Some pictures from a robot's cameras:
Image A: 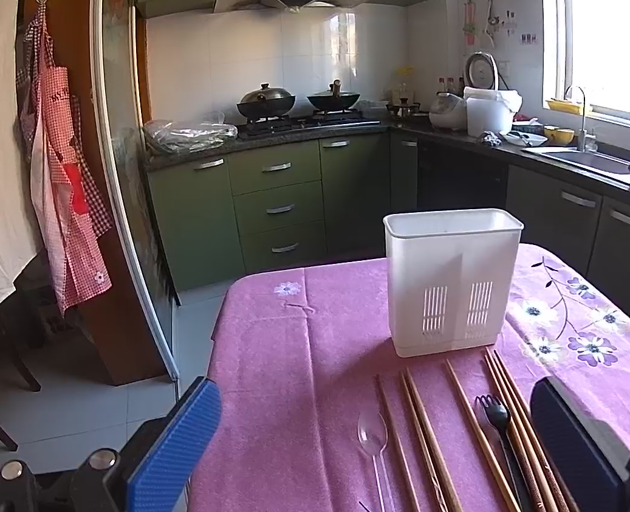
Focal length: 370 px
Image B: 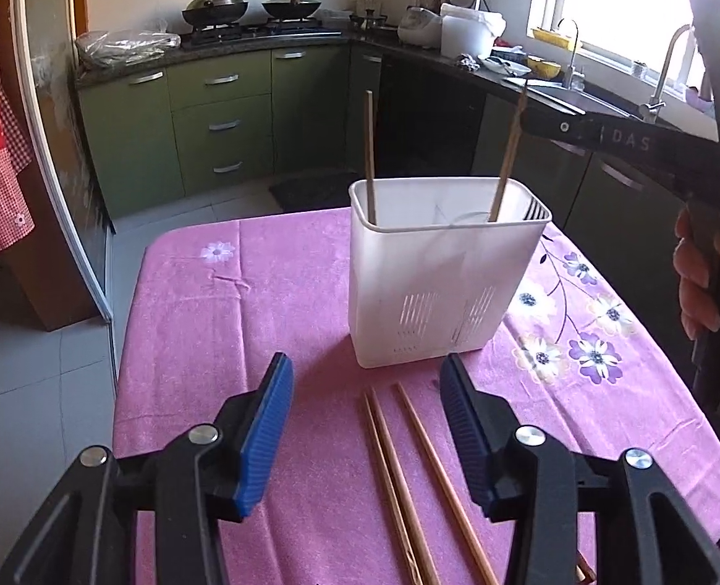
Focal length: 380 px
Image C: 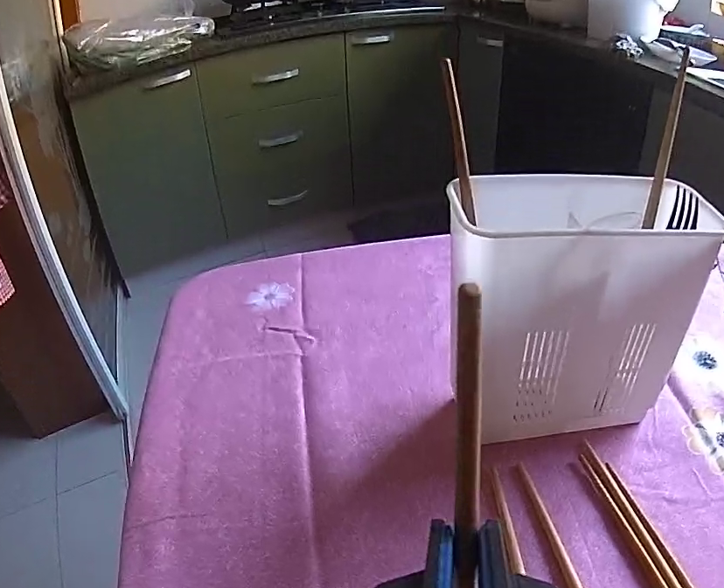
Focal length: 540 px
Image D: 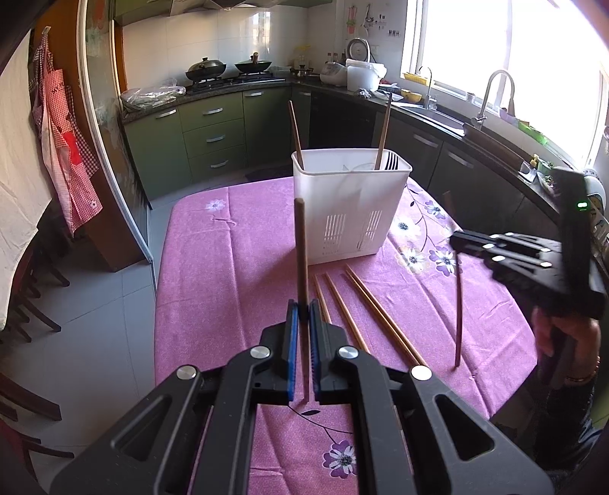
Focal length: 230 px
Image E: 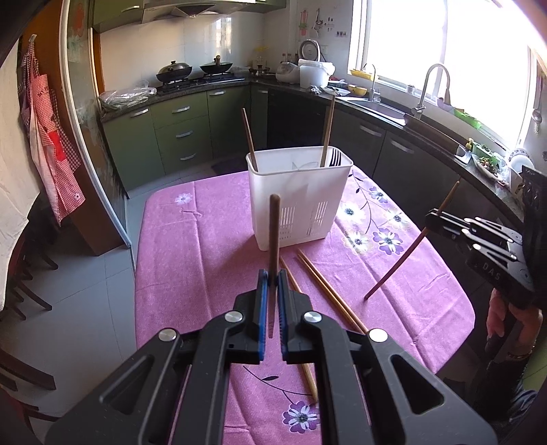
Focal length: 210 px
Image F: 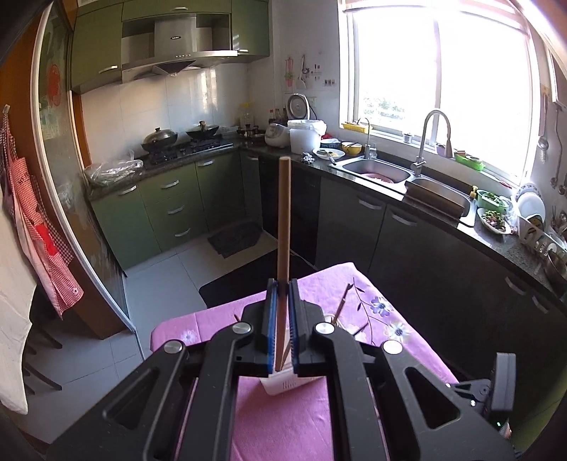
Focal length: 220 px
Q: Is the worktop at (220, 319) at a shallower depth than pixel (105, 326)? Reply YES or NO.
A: YES
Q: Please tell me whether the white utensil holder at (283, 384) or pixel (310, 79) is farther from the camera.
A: pixel (310, 79)
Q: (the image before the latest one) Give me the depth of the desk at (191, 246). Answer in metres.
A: 0.36 m
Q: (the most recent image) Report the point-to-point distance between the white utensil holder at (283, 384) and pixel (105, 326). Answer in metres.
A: 1.40 m
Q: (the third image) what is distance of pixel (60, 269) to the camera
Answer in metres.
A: 1.10 m
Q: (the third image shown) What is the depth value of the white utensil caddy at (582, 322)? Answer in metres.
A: 0.26 m
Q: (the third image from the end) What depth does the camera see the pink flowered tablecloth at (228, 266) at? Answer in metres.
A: 0.35 m
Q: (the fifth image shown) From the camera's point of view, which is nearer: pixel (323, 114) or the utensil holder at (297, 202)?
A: the utensil holder at (297, 202)
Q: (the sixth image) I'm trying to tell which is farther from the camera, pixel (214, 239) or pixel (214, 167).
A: pixel (214, 239)
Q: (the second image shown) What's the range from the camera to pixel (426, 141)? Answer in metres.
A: 1.37 m
